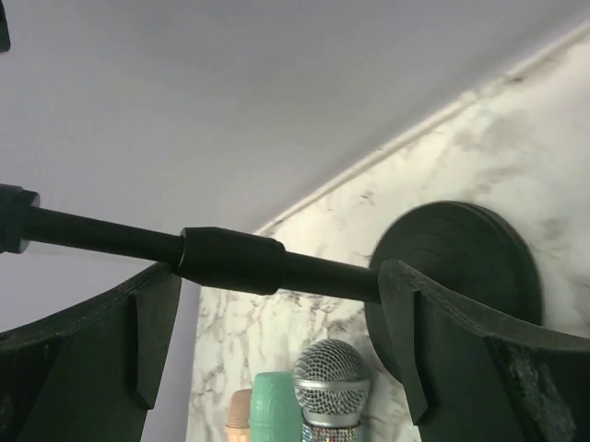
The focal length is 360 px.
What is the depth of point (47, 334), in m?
0.07
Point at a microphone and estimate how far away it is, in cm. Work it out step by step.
Position in the image: (330, 373)
Edge pixels: (295, 390), (368, 390)
Span in the image = 368 - 295 = 73 px
Real span ≈ 4.6 cm
Distance from the camera = focal length × real span / span in the image = 360 × 4.6 / 73 = 22.7 cm
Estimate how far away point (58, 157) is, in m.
0.32
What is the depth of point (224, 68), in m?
0.22
